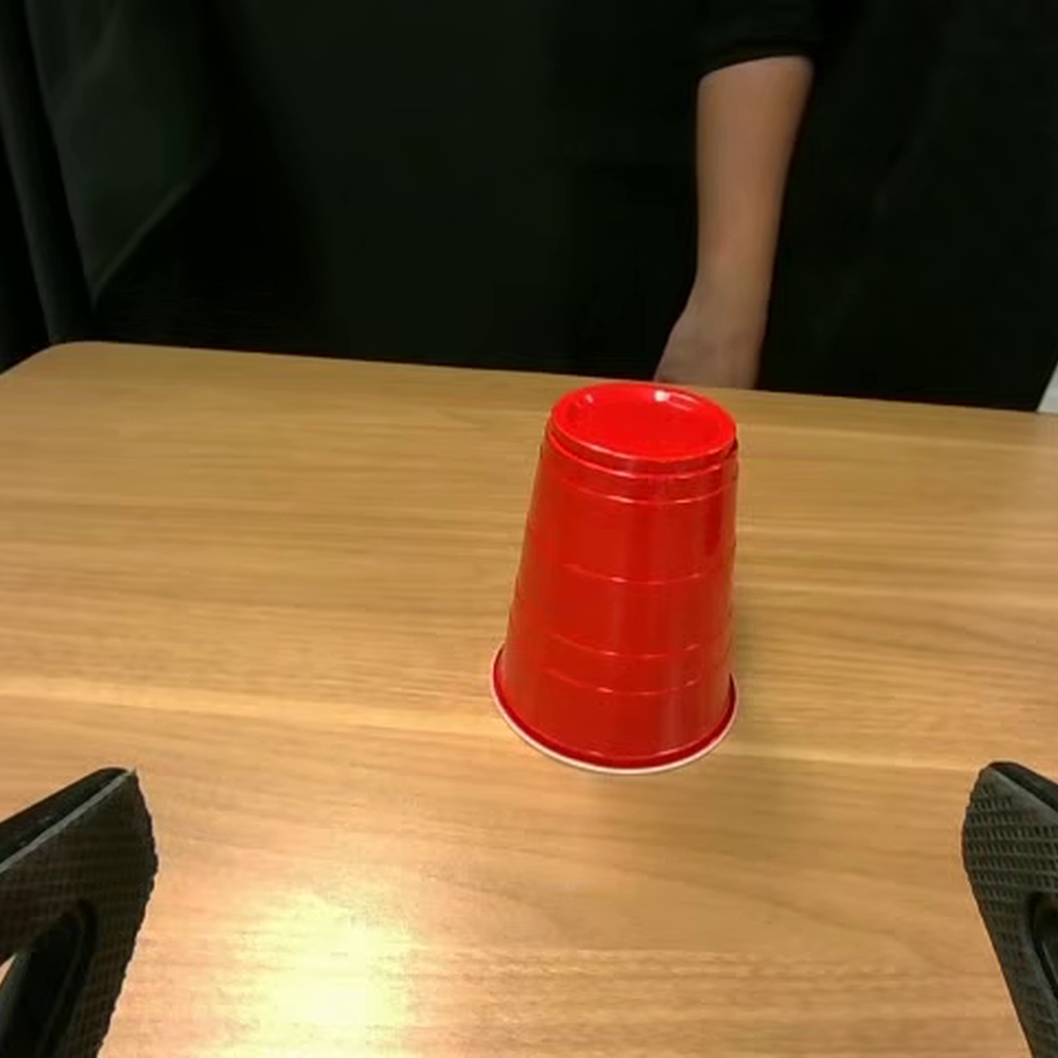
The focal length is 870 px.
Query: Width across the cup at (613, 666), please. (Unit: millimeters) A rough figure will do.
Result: around 71 mm
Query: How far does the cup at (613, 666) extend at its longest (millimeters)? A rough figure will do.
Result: around 134 mm
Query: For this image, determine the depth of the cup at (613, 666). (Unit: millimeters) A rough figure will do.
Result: around 284 mm
